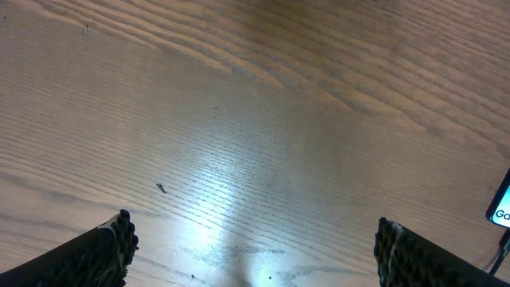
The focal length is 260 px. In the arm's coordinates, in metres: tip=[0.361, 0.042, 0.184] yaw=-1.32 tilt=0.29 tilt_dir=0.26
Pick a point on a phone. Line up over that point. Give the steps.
Phone: at (498, 211)
Spot straight below the gripper: (256, 145)
Gap right in the picture ~ 0.273 m
Gap up in the picture ~ -0.072 m
Picture right, in the arm's axes = (cos(yaw), sin(yaw)) = (cos(-1.32), sin(-1.32)) = (0.248, -0.969)
Picture up, in the arm's axes = (-sin(yaw), cos(yaw)) = (0.969, 0.248)
Move = gap right * picture right + gap up * picture up = 0.273 * (0.248, -0.969) + (-0.072) * (0.969, 0.248) = (-0.002, -0.282) m
New position = tip + move = (0.361, 0.042) + (-0.002, -0.282) = (0.359, -0.240) m
Distance to move = sqrt((-0.002)**2 + (-0.282)**2) = 0.282 m
Lined up before moving (within 0.02 m)? 0.282 >= 0.02, so no
